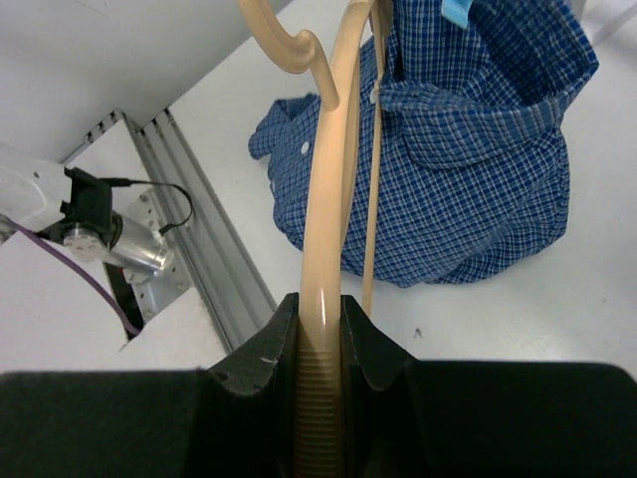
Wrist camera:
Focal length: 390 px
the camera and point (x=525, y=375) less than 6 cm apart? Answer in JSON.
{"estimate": true}
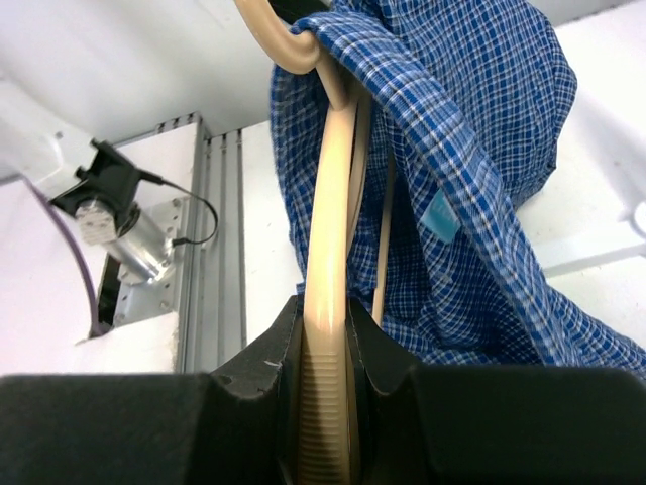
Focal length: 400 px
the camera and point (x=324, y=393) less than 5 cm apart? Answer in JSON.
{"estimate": false}
